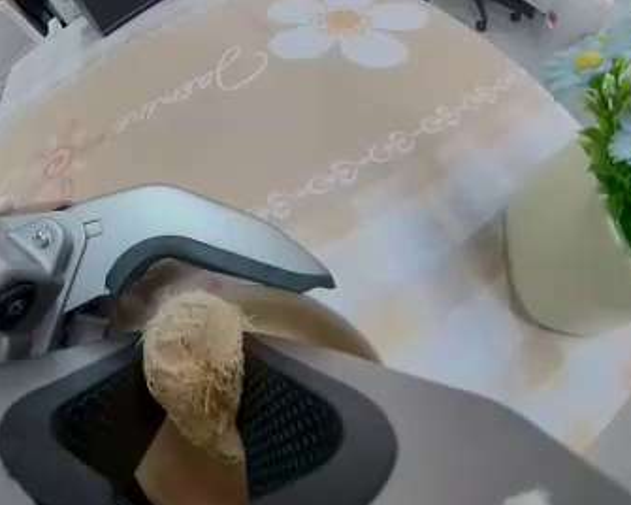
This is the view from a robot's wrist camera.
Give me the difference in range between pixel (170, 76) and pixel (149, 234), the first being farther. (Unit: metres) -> 0.141
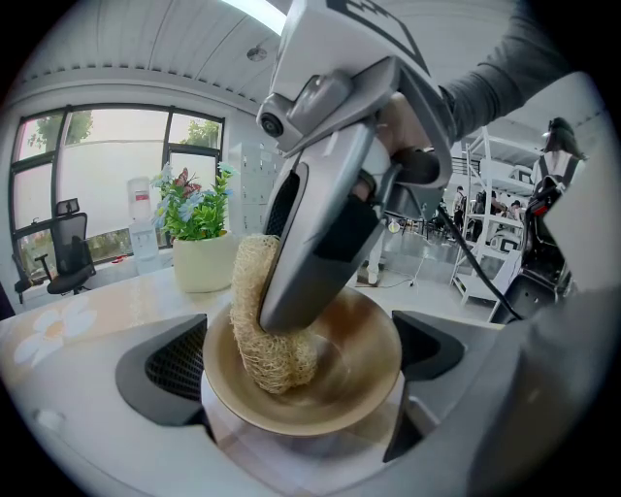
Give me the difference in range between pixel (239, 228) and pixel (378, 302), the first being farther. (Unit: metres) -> 0.660
